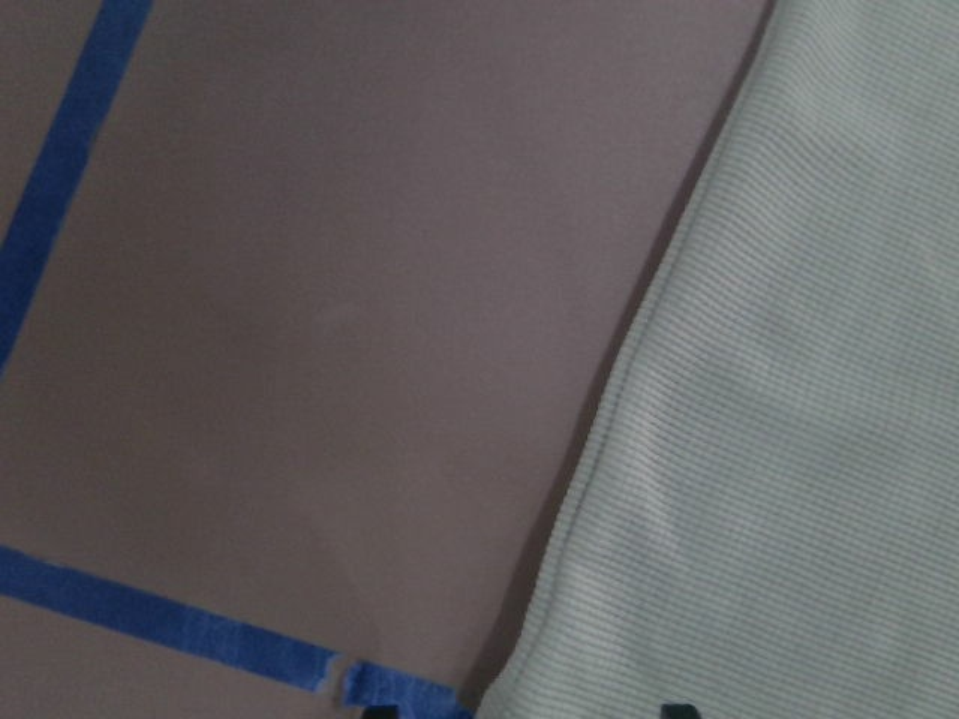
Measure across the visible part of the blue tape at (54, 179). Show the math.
True size ≈ 1.0 cm
Opposite edges: (33, 170), (76, 187)
Size in the image = √((76 − 33)² + (187 − 170)²) = 46 px
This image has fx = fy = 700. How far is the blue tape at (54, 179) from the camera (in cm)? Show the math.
Depth = focal length × true size / size in the image = 700 × 1.0 / 46 = 15.2 cm
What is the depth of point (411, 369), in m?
0.164
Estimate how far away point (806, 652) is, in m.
0.174
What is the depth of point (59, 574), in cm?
15.3
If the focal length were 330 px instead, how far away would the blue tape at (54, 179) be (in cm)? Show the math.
Depth = focal length × true size / size in the image = 330 × 1.0 / 46 = 7.2 cm
